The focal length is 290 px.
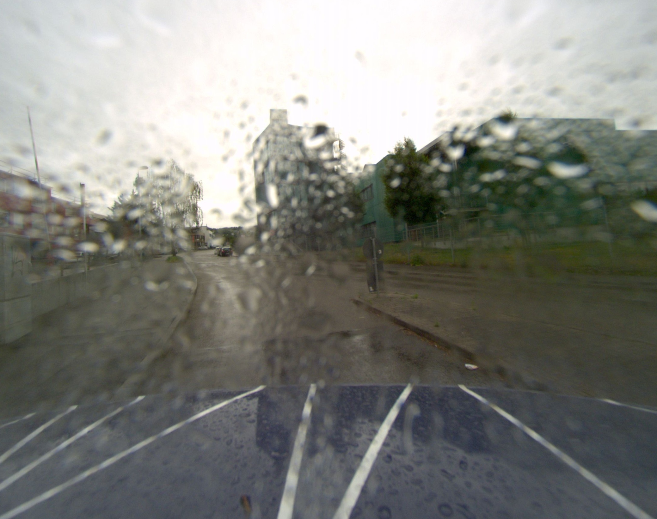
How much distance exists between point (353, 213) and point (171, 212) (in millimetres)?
26493

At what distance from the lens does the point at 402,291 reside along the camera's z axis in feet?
30.2

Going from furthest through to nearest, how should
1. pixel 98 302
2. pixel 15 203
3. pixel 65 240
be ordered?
1. pixel 65 240
2. pixel 15 203
3. pixel 98 302

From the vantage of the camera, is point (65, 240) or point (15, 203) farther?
point (65, 240)

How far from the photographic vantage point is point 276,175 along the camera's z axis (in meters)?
45.6

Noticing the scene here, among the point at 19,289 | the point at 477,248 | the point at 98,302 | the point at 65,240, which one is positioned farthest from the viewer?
the point at 65,240

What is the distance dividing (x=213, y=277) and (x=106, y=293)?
5567 millimetres

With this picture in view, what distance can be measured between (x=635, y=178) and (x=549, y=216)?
20.9 feet

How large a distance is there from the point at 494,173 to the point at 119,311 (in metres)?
15.0

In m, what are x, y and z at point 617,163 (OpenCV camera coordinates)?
(17.38, -5.84, 17.92)

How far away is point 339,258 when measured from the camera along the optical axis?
2256 cm

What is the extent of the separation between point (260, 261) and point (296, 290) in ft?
61.2

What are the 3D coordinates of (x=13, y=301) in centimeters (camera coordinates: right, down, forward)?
(-481, 64, 420)

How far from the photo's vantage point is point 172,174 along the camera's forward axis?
1514 inches

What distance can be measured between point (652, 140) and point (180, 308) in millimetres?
27756

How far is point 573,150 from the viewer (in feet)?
56.0

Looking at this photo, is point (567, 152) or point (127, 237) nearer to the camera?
point (567, 152)

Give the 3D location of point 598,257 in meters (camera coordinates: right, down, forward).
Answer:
(10.50, -0.13, 11.81)

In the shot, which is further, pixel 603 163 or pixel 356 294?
pixel 603 163

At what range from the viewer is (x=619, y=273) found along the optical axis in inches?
376

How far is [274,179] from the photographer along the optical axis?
152 ft

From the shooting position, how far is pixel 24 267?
4.51 meters

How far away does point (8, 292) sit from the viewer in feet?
13.3
